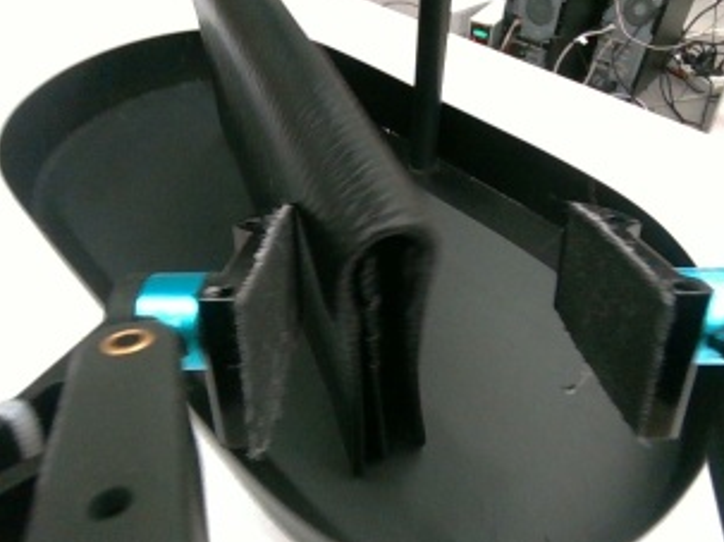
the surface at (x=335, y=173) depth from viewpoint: 4.4 inches.
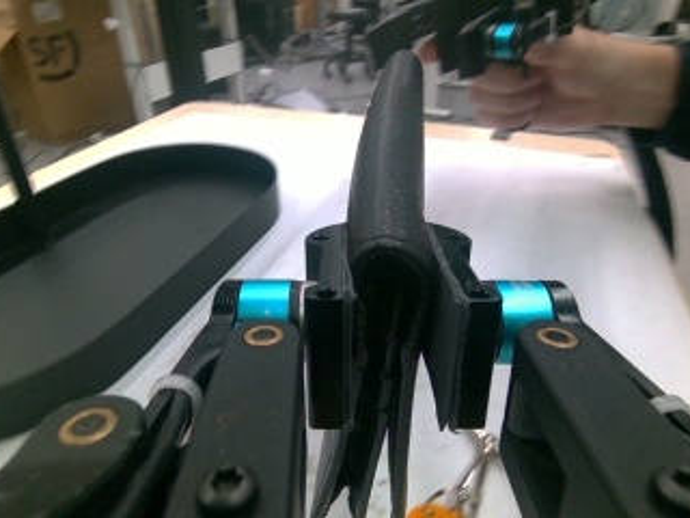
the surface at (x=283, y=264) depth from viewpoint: 12.2 inches.
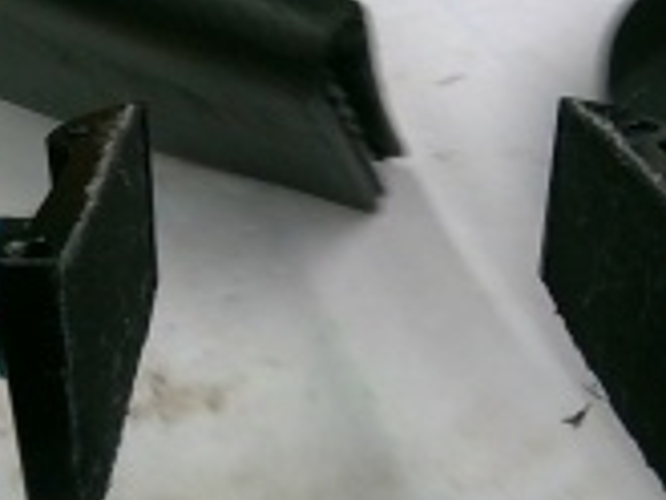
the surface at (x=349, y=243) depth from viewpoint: 8.3 inches.
